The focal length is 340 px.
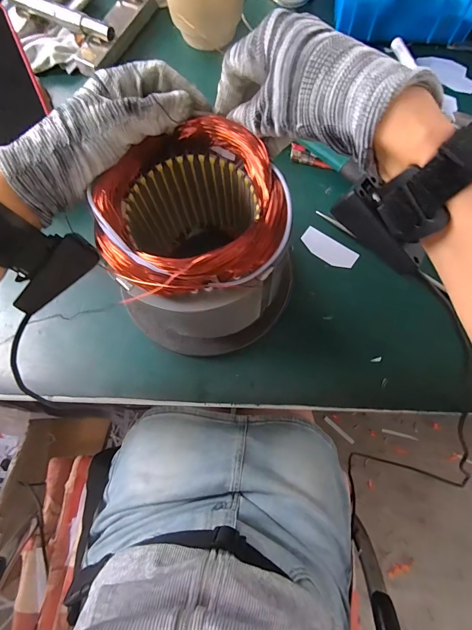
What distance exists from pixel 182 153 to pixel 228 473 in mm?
403

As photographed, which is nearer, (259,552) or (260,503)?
(259,552)

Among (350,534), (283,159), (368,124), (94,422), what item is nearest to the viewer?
(368,124)

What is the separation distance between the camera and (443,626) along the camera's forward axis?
84.7 centimetres

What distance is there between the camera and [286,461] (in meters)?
0.49

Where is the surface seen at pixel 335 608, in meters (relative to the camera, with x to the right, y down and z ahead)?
(0.117, 0.346, 0.399)

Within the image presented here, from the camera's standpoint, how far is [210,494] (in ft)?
1.51

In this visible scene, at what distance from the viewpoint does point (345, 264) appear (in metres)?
0.41

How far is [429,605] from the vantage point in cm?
89.1

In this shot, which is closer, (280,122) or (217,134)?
(280,122)

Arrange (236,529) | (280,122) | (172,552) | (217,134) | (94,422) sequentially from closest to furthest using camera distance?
(280,122)
(217,134)
(172,552)
(236,529)
(94,422)

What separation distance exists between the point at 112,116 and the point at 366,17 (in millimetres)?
465

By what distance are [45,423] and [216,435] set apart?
41.9 centimetres

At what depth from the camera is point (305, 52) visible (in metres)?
0.19

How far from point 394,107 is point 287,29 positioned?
0.279ft

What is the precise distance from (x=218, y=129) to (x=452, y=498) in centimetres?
108.6

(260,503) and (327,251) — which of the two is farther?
(260,503)

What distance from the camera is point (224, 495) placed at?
0.47 m

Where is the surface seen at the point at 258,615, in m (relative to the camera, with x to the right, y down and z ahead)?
(0.019, 0.252, 0.284)

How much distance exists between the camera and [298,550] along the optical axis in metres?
0.43

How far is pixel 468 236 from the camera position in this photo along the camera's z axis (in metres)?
0.17

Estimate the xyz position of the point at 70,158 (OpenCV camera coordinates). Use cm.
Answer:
(-11.0, -10.4, 22.4)

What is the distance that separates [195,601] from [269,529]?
0.20m
